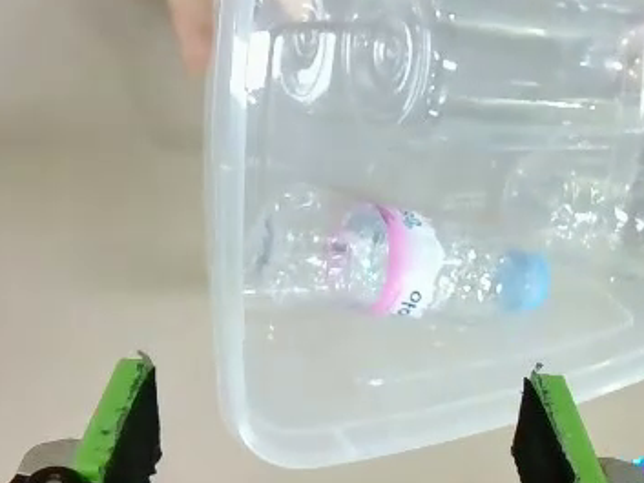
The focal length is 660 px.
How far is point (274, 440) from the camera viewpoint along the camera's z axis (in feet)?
0.82

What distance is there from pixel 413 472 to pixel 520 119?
1.078 ft

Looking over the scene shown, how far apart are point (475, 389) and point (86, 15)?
270mm

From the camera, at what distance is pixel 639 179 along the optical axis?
379 millimetres

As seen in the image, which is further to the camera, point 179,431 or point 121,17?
point 179,431

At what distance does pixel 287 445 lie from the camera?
0.815 feet

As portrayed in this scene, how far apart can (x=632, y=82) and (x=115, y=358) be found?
349 mm

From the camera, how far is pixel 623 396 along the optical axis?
64.5cm

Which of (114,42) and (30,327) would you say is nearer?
(114,42)

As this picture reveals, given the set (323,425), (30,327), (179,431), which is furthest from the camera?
(179,431)

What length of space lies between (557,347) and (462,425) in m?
0.09

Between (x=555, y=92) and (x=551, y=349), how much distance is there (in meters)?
0.14

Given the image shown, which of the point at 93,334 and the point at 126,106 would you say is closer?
the point at 126,106

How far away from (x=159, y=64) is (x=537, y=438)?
285 mm

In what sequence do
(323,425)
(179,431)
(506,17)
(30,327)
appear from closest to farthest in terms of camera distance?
1. (323,425)
2. (506,17)
3. (30,327)
4. (179,431)

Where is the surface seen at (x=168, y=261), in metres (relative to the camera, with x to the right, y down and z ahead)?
(-0.090, 0.012, 0.382)

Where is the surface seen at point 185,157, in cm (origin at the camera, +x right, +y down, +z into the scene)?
(-7.7, -4.7, 36.5)

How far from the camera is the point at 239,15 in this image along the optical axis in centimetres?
18.6

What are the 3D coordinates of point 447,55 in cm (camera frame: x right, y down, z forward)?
(6.4, -9.3, 32.0)

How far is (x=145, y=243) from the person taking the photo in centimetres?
37.2

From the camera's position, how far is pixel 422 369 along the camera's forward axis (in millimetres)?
306

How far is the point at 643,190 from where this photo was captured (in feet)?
1.25

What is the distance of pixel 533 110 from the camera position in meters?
0.35
